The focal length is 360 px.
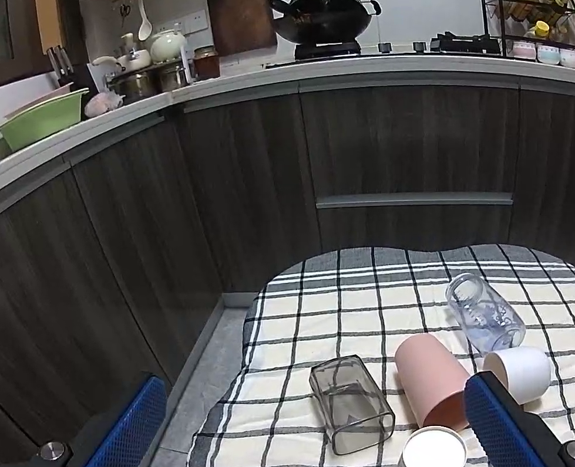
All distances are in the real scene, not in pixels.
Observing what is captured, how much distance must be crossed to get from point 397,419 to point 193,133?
949mm

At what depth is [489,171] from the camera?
894 mm

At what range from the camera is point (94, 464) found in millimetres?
60

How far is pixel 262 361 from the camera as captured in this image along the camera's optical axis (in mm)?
462

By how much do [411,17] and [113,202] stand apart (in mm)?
1272

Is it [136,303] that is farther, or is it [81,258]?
[136,303]

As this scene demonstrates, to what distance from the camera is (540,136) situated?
80.3cm

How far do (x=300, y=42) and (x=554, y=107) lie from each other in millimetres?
804

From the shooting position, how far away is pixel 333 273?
622 millimetres

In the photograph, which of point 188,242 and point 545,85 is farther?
point 188,242

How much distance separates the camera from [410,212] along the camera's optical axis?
3.312 feet

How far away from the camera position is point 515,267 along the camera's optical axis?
0.537m

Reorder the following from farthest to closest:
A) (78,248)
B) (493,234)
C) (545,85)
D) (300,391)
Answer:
(493,234) > (545,85) > (78,248) > (300,391)

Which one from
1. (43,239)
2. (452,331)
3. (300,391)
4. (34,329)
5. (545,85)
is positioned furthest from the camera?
(545,85)

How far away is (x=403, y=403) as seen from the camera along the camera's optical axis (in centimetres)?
36.2

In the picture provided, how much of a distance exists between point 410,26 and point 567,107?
2.432 ft

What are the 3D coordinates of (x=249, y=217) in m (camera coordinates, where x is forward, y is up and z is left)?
(1.137, 0.052, 0.121)

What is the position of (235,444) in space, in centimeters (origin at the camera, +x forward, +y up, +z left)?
(34.8, -23.2, 6.1)

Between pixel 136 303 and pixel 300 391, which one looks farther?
pixel 136 303

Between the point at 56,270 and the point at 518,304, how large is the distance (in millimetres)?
805

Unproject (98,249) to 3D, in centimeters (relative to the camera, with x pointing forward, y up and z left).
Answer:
(71.1, -2.5, 41.4)

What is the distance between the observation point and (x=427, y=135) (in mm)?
897

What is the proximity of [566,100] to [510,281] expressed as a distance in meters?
0.648
